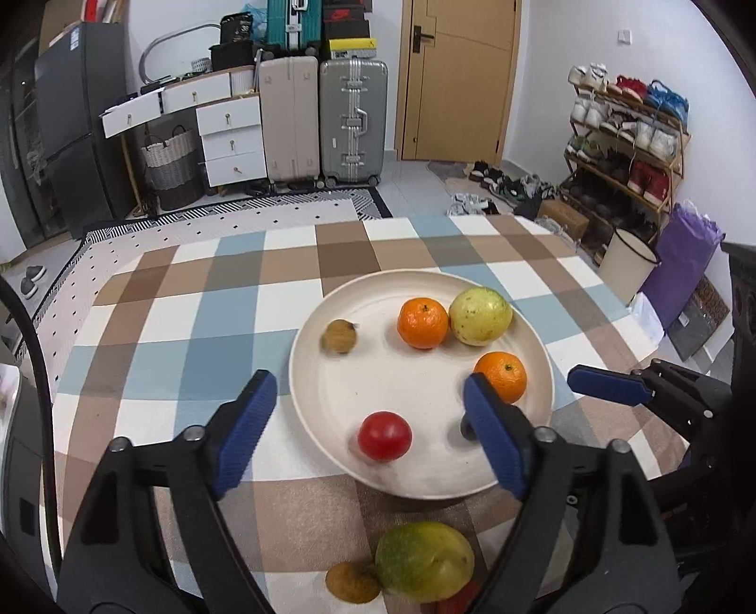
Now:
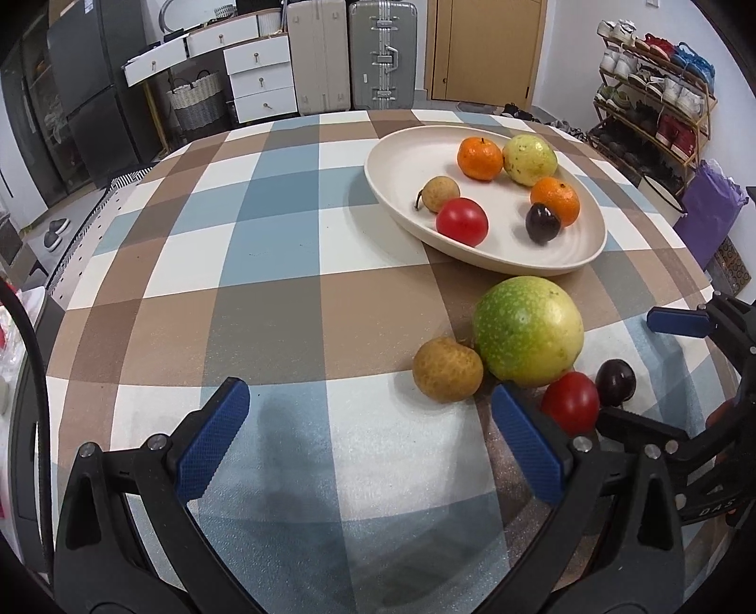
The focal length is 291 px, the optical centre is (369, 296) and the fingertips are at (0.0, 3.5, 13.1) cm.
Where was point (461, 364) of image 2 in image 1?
[357, 592]
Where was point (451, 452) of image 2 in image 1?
out of view
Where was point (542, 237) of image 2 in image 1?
[475, 438]
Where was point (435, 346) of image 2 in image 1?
[339, 576]
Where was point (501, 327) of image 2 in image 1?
[398, 572]
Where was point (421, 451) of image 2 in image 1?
out of view
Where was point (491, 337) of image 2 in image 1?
[388, 575]
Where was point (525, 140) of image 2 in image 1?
[474, 304]
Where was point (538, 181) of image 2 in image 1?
[484, 356]
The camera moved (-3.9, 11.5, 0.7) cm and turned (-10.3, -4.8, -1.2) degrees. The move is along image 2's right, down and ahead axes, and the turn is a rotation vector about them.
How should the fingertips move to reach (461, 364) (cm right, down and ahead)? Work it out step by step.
In image 1: (357, 592)
Lens distortion: too large to triangulate
Estimated depth ≈ 12.1 cm
Right of the camera ≈ 4.0 cm
Down from the camera ≈ 3.0 cm
Offset = (right, down, depth) - fingertips = (4.0, 3.0, 12.1) - (0.0, 3.5, 13.1) = (4.0, -0.5, -1.0) cm
Would the fingertips close on that exact spot? maybe
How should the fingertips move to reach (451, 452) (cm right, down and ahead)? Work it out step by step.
In image 1: out of view, so can't triangulate
Estimated depth ≈ 12.3 cm
Right of the camera ≈ 4.0 cm
Down from the camera ≈ 7.6 cm
Offset = (right, down, depth) - fingertips = (4.0, 7.6, 12.3) - (0.0, 3.5, 13.1) = (4.0, 4.1, -0.8) cm
Would the fingertips close on that exact spot? no
